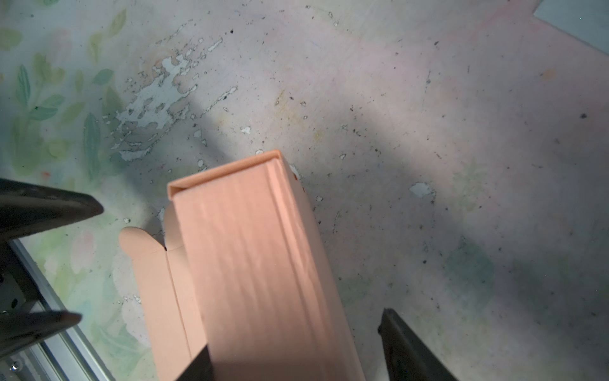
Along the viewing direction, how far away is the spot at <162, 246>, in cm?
19.8
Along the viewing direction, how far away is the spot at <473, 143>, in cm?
15.1
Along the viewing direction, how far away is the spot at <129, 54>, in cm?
21.7
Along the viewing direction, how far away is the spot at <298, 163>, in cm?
17.6
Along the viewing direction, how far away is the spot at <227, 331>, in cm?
6.7
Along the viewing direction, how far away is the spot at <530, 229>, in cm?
14.2
